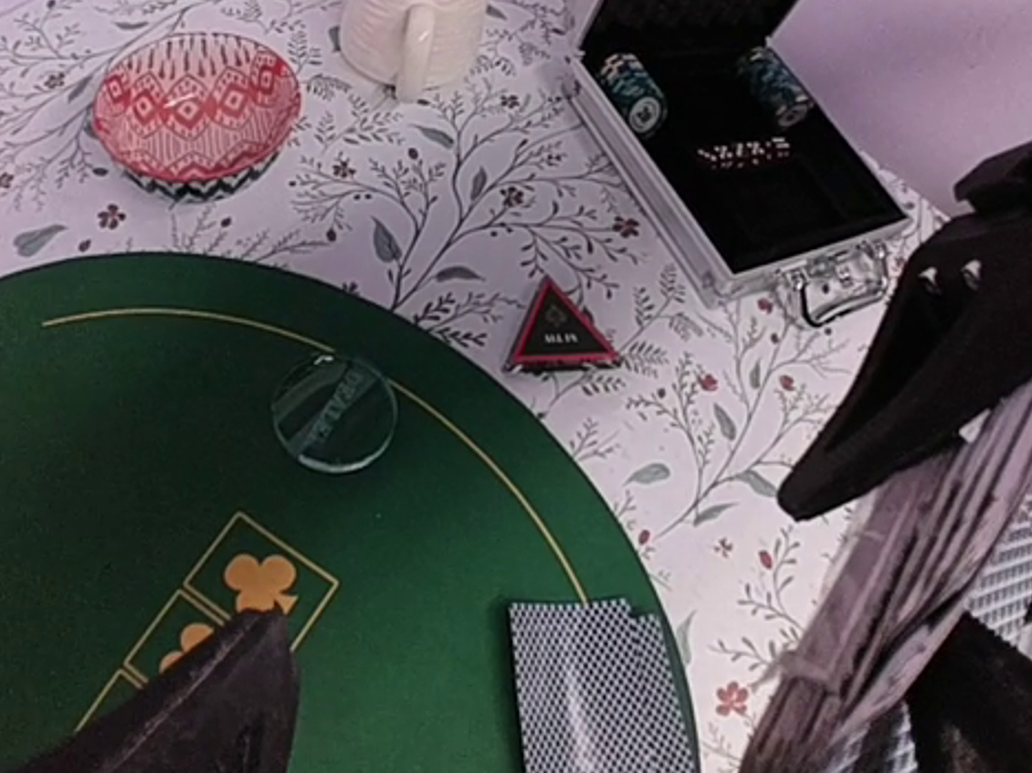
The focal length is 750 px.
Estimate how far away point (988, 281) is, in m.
0.133
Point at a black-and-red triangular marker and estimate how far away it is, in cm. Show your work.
Position in the image: (557, 339)
Endpoints: (525, 323), (617, 360)
Span in pixels = √((617 - 525)² + (360 - 323)²) = 99 px
Physical span ≈ 5.4 cm
Distance from the camera = focal length × physical span / span in pixels = 750 × 5.4 / 99 = 40.9 cm
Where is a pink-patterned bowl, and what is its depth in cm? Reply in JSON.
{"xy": [195, 111], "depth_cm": 39.9}
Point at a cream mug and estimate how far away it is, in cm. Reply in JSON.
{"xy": [401, 45], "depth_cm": 44.9}
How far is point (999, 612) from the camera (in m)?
0.116
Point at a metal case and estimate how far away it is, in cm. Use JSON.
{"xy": [829, 277], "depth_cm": 51.2}
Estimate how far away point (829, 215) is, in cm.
53.8
